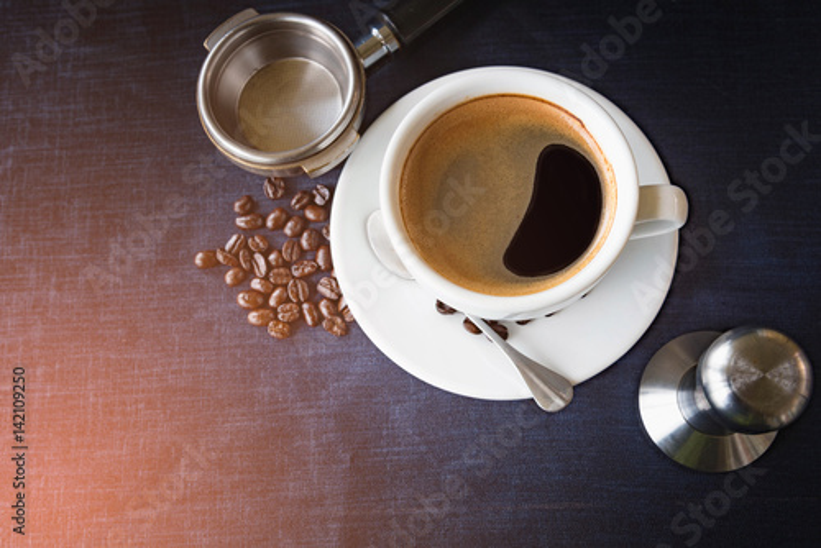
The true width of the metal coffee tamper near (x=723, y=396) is 57 millimetres.
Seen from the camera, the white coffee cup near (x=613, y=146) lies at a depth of 415 millimetres.
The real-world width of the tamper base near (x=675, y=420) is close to 60 millimetres.
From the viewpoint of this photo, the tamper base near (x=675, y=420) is 475 millimetres away.
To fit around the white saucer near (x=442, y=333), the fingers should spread 138 millimetres.
